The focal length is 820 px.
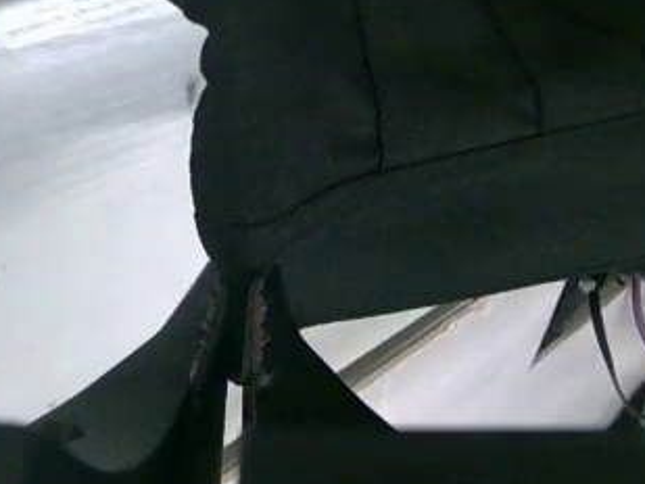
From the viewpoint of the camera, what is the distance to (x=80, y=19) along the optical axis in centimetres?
19.5

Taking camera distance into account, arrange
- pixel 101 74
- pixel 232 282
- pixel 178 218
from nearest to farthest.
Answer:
1. pixel 232 282
2. pixel 101 74
3. pixel 178 218

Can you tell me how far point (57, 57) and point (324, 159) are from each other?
0.274 ft

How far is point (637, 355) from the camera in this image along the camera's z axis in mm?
814

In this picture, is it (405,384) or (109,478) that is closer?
(109,478)

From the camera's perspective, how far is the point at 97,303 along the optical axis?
253 mm

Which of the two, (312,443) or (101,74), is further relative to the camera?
(101,74)

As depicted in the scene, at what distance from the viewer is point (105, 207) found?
235mm

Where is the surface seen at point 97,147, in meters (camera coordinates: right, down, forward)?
(-0.062, -0.026, 0.220)

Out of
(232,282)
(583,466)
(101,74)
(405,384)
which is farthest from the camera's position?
(405,384)

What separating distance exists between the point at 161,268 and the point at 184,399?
0.603 ft

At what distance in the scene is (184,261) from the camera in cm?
27.3

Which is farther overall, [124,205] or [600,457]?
[124,205]

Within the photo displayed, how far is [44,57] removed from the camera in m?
0.19

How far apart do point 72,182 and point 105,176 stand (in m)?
0.01

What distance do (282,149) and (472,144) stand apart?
4.5 centimetres

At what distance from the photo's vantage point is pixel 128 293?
0.856ft

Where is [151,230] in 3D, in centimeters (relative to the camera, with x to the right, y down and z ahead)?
(-5.3, -0.4, 25.3)

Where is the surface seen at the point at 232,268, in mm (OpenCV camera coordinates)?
(-15, 4, 138)

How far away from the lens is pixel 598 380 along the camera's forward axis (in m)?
0.78

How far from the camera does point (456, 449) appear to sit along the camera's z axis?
0.114 ft
